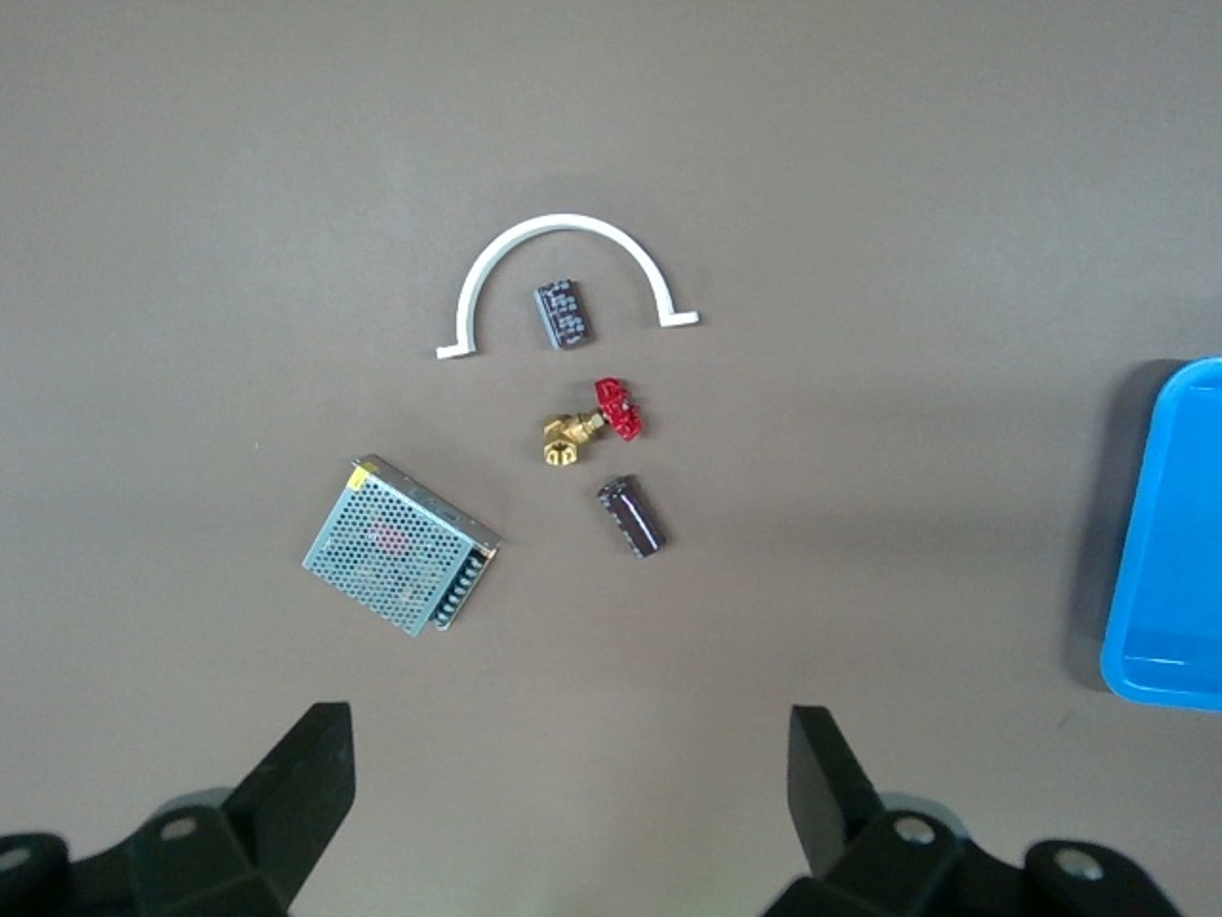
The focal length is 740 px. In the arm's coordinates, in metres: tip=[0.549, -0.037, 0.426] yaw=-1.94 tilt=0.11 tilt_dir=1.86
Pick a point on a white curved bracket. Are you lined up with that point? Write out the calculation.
White curved bracket: pixel (558, 220)
Going straight down, the gripper lands at: (650, 461)
Error right in the picture ≈ -0.064 m
Error up in the picture ≈ 0.182 m
Picture right, in the arm's axes = (cos(yaw), sin(yaw)) = (cos(-1.94), sin(-1.94)) = (-0.361, -0.933)
Picture up, in the arm's axes = (-sin(yaw), cos(yaw)) = (0.933, -0.361)
Move = error right × picture right + error up × picture up = -0.064 × (-0.361, -0.933) + 0.182 × (0.933, -0.361) = (0.193, -0.006) m
Target = tip + move = (0.549, -0.037) + (0.193, -0.006) = (0.742, -0.043) m
Length of the move = √(0.193² + (-0.006)²) = 0.193 m
Lined up (within 0.02 m)? 0.193 ≥ 0.02, so no
